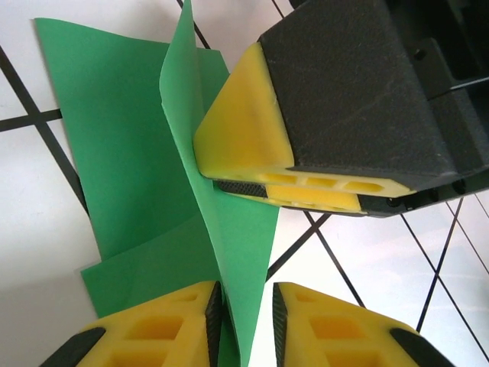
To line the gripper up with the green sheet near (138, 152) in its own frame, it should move 45 mm left and 29 mm up.
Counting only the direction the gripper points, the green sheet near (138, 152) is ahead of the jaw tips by 49 mm.
